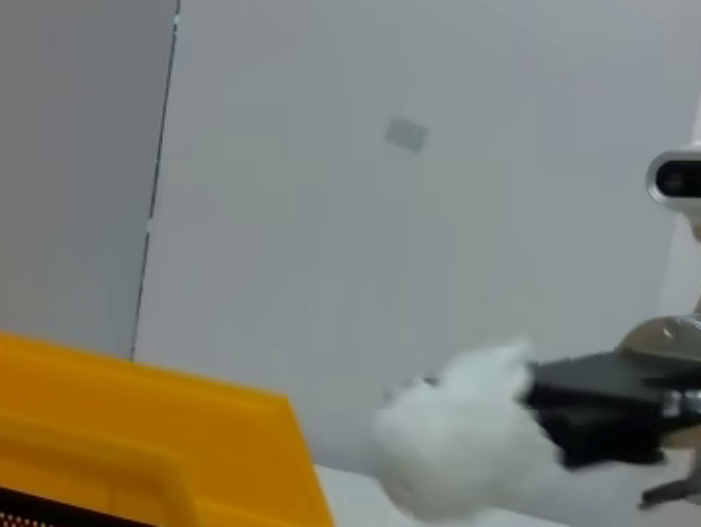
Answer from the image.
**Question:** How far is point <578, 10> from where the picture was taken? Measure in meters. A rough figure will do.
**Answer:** 0.88 m

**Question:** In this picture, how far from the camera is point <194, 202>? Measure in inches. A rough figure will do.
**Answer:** 38 in

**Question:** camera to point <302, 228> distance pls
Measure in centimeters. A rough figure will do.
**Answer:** 94 cm

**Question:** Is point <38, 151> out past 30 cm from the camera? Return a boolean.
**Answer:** true

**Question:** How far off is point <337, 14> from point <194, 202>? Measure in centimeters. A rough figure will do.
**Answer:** 18 cm

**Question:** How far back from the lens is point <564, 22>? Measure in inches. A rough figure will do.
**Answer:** 35 in

